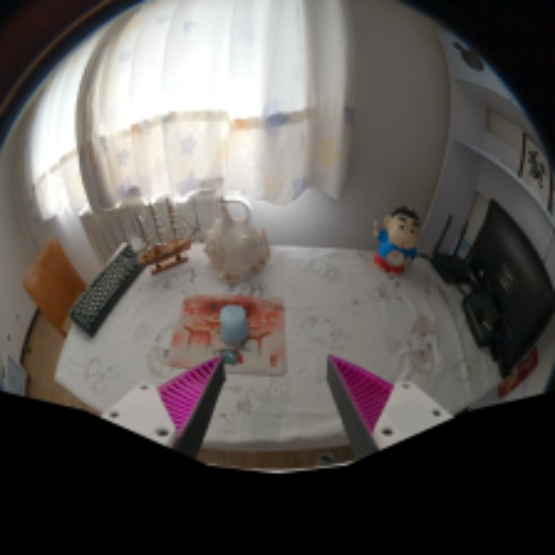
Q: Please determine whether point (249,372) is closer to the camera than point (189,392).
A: no
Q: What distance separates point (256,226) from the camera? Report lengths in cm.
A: Maybe 94.4 centimeters.
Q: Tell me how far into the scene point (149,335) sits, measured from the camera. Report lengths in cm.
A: The depth is 44.8 centimeters.
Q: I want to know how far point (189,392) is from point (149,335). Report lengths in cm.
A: Looks like 45.0 centimeters.
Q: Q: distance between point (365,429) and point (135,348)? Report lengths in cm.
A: Best guess: 52.8 centimeters.
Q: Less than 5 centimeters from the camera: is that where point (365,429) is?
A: no
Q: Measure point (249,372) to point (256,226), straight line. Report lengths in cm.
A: The distance is about 67.6 centimeters.
